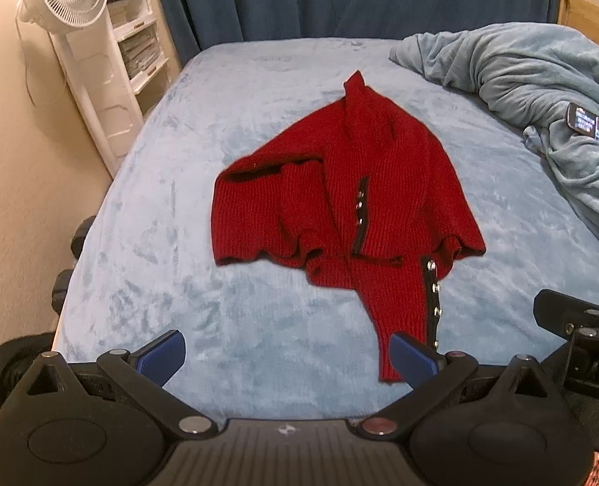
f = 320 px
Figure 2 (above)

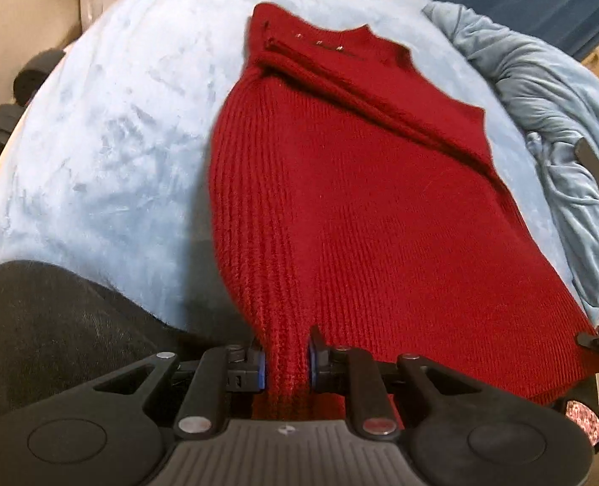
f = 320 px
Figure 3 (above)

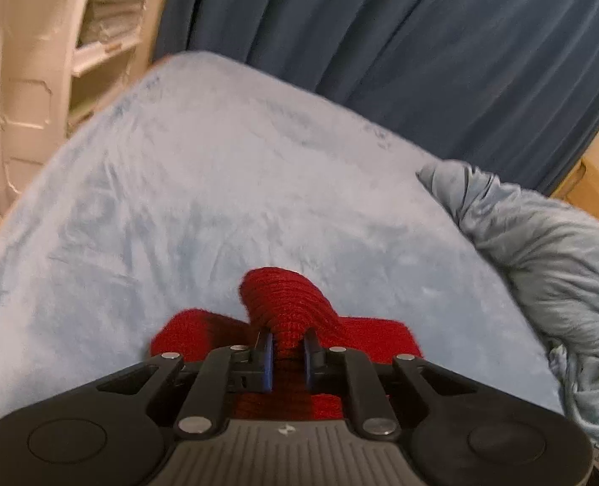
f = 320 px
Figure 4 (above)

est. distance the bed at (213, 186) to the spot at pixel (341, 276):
22 cm
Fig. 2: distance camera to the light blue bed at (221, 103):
60 cm
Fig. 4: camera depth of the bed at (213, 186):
43 cm
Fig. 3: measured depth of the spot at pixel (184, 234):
23 cm
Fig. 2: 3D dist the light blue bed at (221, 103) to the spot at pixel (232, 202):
33 cm
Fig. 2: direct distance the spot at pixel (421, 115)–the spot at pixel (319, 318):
47 cm
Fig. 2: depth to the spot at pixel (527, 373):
7 cm
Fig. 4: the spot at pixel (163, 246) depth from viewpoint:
31 cm
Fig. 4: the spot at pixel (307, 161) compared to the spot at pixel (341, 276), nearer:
The spot at pixel (341, 276)
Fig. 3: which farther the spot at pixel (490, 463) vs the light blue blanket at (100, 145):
The light blue blanket at (100, 145)
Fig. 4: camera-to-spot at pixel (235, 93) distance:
76 cm
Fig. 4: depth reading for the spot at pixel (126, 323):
23 cm
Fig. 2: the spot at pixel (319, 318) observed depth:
28 cm
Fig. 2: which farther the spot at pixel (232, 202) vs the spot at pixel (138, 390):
The spot at pixel (232, 202)
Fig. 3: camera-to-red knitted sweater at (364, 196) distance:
28 cm
